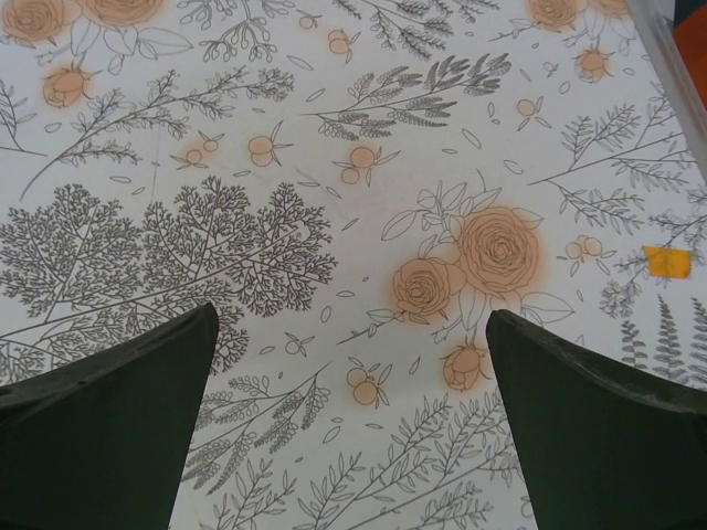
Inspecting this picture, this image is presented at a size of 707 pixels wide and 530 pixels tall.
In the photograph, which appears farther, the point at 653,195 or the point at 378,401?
the point at 653,195

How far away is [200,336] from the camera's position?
13.5cm

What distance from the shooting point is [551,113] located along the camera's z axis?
22.1 centimetres

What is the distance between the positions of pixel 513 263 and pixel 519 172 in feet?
0.15

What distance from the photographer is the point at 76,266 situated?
0.599 ft

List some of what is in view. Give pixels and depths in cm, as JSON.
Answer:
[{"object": "small orange tag", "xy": [668, 262], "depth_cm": 21.3}]

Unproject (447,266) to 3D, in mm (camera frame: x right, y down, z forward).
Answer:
(42, 2, 200)

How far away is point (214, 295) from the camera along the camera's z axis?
0.612 feet

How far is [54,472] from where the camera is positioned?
0.07 m

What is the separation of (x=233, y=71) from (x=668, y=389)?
207 mm

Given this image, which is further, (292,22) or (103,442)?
(292,22)

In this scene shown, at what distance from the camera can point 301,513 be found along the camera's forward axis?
0.571 ft

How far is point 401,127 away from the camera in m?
0.21

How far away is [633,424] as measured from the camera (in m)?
0.07

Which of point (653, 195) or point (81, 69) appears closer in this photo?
point (81, 69)

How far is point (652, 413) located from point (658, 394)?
0.01m

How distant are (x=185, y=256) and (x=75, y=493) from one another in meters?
0.12

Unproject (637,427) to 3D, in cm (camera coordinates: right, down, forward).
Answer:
(4.6, 2.7, 7.0)
